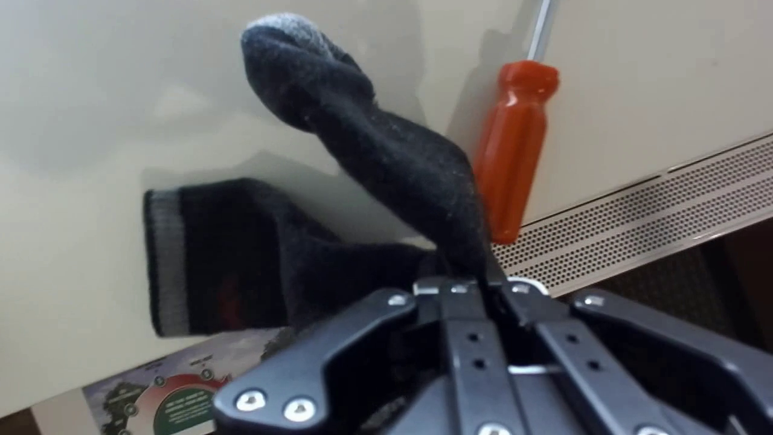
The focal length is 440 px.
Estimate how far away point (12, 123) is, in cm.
21.9
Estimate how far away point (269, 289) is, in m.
0.22
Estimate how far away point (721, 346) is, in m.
0.10
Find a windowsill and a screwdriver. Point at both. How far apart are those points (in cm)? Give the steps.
Windowsill: at (73, 260), depth ≈ 22.6 cm
Screwdriver: at (514, 151), depth ≈ 21.6 cm
Offset across the image ≈ 22.8 cm
Depth offset = 22.6 - 21.6 = 1.0 cm
Straight-line distance = sqrt(offset across the image^2 + depth offset^2) = sqrt(22.8^2 + 1.0^2) = 22.8 cm
